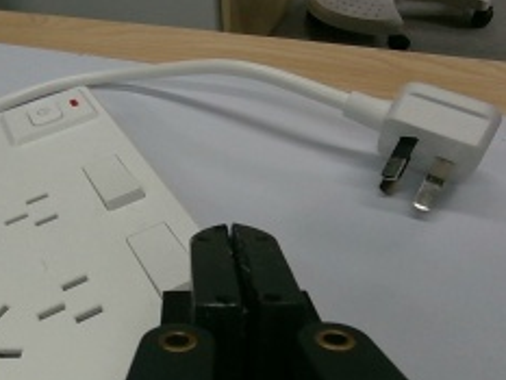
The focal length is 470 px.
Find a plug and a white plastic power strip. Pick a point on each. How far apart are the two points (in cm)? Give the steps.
Plug: pixel (437, 124), depth ~ 16.3 cm
White plastic power strip: pixel (55, 229), depth ~ 15.4 cm
Gap across the image ~ 13.5 cm
Depth gap = 16.3 - 15.4 = 0.9 cm
Straight-line distance = sqrt(gap across the image**2 + depth gap**2) = sqrt(13.5**2 + 0.9**2) = 13.5 cm
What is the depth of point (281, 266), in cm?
8.8
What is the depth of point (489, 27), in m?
1.61
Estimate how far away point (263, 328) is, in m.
0.08
